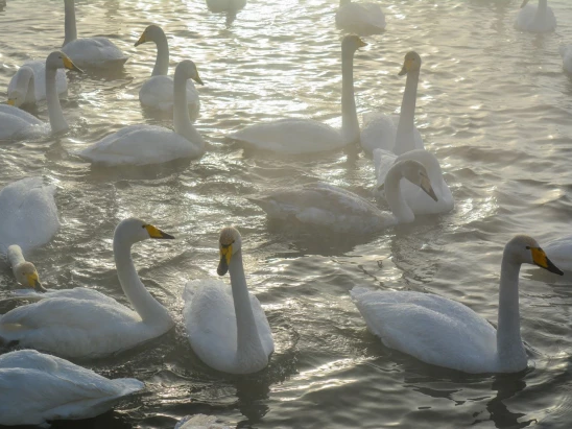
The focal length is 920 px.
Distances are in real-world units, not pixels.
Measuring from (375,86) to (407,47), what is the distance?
8.79 ft

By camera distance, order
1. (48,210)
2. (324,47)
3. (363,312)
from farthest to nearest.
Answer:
(324,47), (48,210), (363,312)

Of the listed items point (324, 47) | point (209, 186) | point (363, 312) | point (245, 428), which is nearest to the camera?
point (245, 428)

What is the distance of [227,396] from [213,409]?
0.22 metres

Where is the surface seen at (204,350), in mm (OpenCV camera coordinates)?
(-624, 1033, 7024)

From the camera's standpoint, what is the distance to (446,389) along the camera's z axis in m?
6.83

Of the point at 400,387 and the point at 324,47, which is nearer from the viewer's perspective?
the point at 400,387

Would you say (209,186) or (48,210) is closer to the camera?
(48,210)

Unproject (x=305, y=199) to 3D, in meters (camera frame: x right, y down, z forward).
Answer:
(0.20, -0.15, 9.56)

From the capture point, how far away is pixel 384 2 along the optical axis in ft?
68.7

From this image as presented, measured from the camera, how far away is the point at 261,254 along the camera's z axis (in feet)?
30.0

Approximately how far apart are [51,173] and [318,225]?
3.51 metres

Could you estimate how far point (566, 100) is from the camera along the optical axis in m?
14.1

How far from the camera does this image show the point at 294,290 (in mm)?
8344

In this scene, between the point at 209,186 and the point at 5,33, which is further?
the point at 5,33

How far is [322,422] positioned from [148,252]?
324 centimetres

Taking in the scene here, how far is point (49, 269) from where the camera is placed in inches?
333

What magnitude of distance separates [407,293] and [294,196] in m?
2.29

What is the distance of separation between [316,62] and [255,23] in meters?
3.23

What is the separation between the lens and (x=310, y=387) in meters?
6.86

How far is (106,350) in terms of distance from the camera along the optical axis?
23.4 ft

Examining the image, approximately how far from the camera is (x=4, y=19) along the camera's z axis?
18656 millimetres

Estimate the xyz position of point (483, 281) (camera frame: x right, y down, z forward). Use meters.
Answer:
(1.85, 0.62, 8.62)
